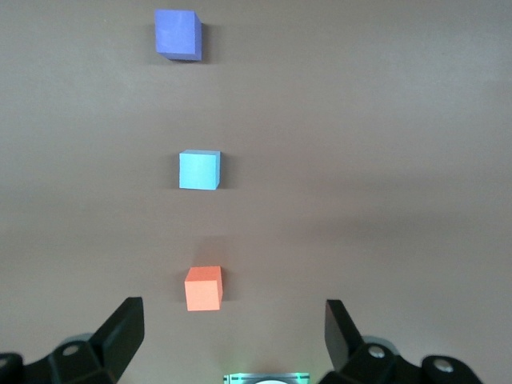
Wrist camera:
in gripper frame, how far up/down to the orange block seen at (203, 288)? Down: 16.5cm.
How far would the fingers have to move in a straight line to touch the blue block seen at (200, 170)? 37.8cm.
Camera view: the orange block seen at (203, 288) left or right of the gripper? Left.
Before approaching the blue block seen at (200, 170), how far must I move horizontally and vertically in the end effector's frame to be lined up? Left: 8.2cm; up: 5.6cm.
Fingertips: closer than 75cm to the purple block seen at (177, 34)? Yes.
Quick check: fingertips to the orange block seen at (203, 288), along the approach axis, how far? 39.7cm.
